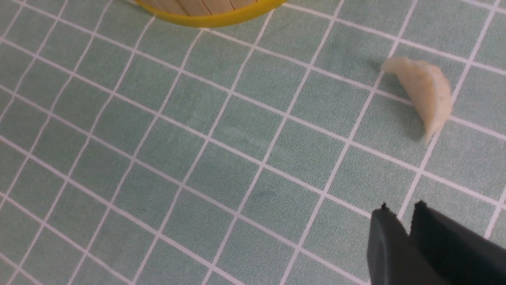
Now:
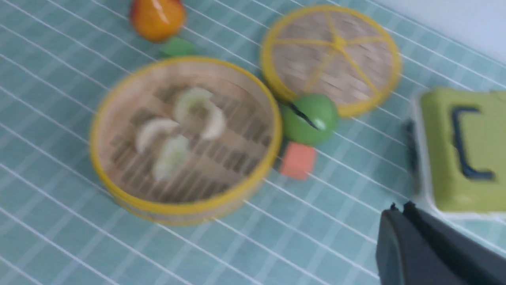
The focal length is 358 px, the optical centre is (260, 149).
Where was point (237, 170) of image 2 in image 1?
out of view
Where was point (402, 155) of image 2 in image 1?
out of view
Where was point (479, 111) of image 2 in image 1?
out of view
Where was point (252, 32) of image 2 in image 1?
out of view
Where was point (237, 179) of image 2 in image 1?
out of view
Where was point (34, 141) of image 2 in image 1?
out of view
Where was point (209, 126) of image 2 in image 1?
out of view
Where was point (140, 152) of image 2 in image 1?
out of view
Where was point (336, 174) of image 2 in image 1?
out of view
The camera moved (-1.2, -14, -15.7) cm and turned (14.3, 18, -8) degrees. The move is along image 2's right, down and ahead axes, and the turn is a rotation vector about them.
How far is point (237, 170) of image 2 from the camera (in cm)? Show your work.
In image 1: out of view, so can't triangulate
Depth: about 46.2 cm
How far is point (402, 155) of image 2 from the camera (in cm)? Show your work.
In image 1: out of view, so can't triangulate
Depth: about 52.6 cm
